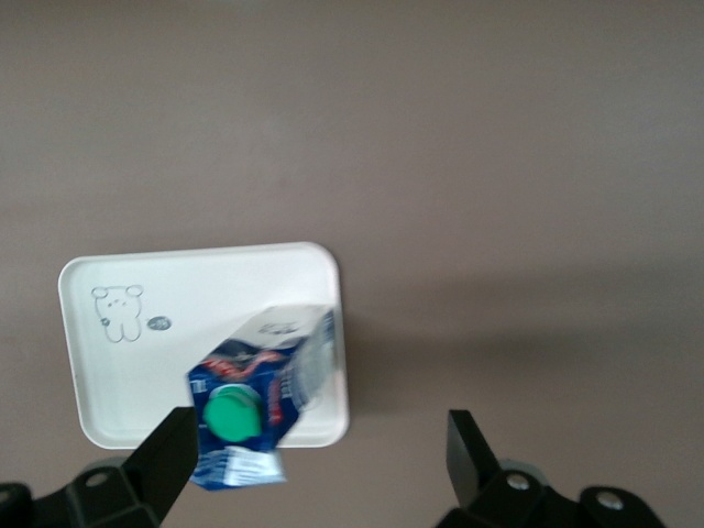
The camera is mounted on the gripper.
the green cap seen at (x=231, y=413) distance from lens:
0.250 m
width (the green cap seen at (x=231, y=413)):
0.035 m
